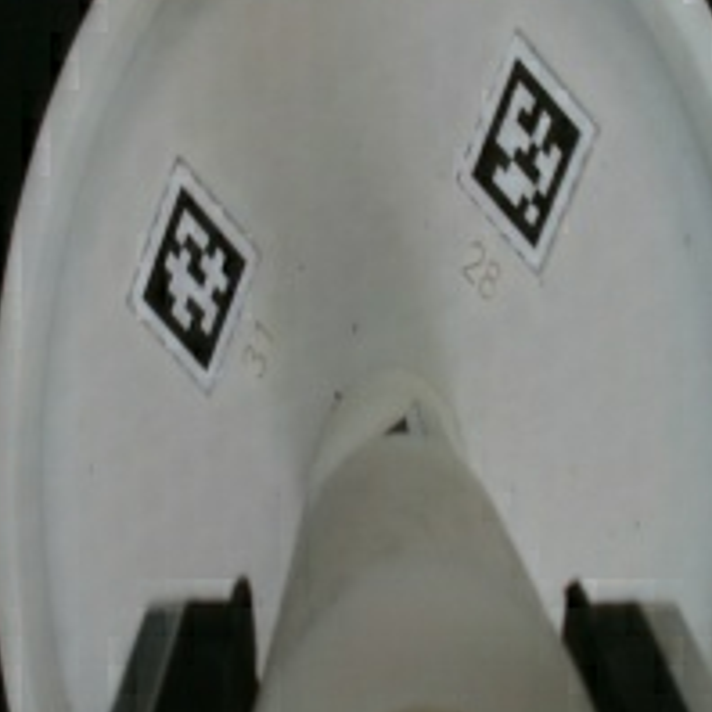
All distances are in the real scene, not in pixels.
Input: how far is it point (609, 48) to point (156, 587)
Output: 5.7 inches
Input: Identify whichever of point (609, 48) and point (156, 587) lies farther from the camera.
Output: Probably point (156, 587).
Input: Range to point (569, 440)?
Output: Depth: 5.9 inches.
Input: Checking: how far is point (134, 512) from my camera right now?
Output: The camera is 6.3 inches from point (134, 512).
